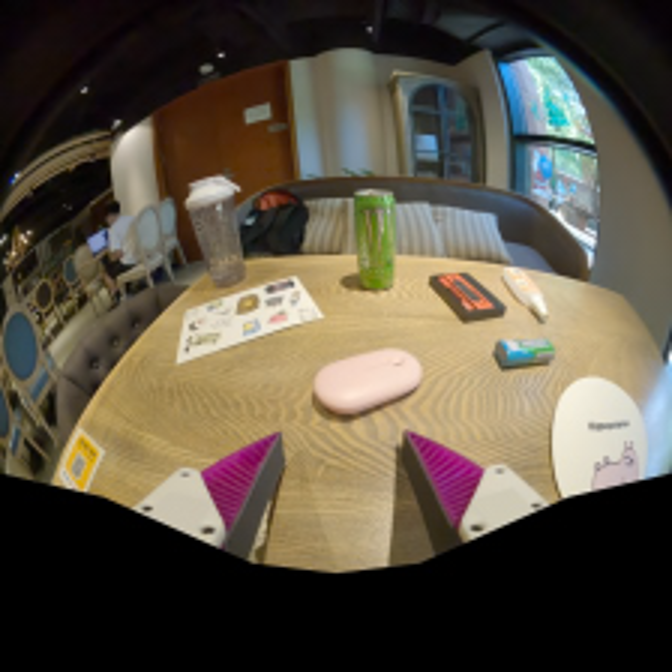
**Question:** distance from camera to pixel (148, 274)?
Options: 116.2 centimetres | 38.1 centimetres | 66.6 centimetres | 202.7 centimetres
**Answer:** 202.7 centimetres

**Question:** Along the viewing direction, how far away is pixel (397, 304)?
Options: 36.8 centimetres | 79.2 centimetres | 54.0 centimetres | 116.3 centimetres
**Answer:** 36.8 centimetres

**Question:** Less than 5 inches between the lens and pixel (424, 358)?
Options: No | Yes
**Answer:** No

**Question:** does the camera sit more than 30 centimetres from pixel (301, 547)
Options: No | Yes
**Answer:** No

